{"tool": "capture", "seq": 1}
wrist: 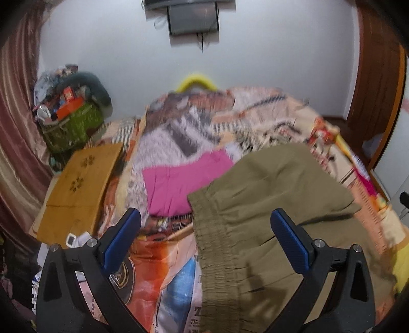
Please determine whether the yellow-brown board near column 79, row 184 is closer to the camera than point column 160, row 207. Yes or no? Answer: No
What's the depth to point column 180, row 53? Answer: 1103 millimetres
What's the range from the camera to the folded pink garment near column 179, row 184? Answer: 405 millimetres
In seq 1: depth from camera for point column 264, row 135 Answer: 476 millimetres
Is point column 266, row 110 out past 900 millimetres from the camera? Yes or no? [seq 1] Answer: No
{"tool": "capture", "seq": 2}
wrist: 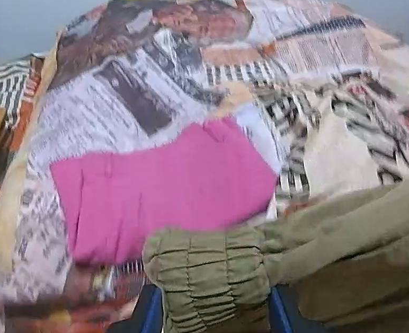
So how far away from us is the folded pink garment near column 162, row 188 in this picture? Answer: 382 millimetres
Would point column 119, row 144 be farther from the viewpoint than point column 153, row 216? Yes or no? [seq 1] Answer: Yes
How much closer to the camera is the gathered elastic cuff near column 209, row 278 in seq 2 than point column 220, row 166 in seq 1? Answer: 291 millimetres
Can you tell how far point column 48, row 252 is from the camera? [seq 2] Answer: 309 millimetres
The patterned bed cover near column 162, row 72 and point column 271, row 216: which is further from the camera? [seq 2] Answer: The patterned bed cover near column 162, row 72
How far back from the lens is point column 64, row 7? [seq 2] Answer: 1222 millimetres
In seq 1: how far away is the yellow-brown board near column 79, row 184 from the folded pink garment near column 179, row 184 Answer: 425 millimetres
